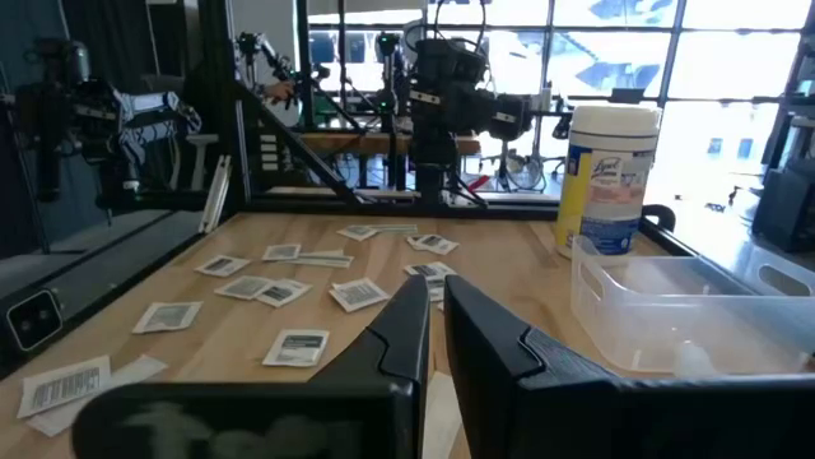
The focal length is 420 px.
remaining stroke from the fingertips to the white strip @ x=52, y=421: 13.5 centimetres
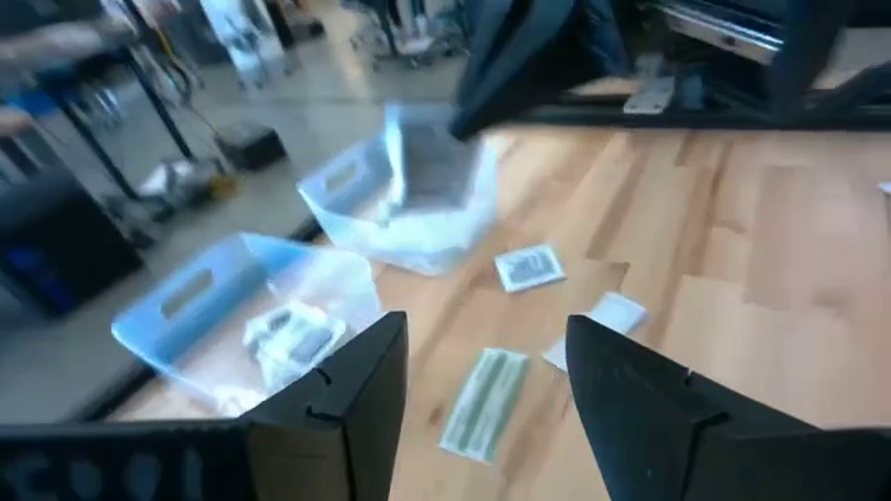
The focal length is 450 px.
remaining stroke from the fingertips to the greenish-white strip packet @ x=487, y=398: 17.4 centimetres
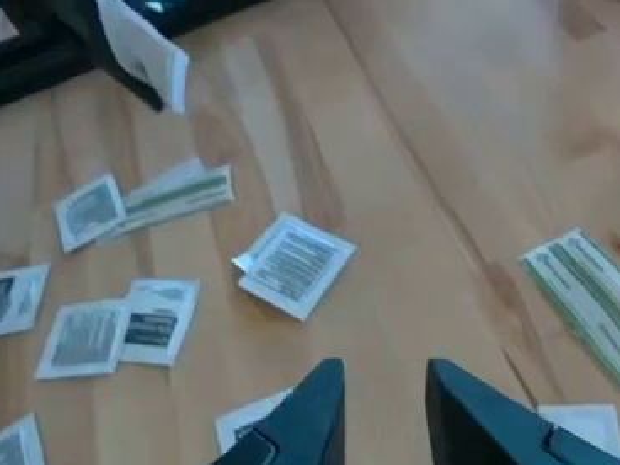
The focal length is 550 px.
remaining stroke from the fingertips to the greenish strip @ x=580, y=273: 17.9 centimetres
